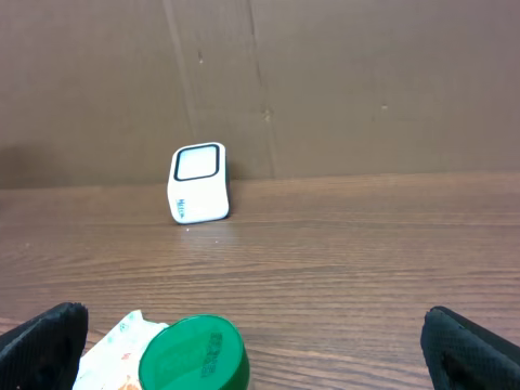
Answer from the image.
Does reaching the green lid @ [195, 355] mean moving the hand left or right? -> left
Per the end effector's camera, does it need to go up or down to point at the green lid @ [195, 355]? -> down
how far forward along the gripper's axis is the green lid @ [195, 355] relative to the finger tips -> 3.2 inches
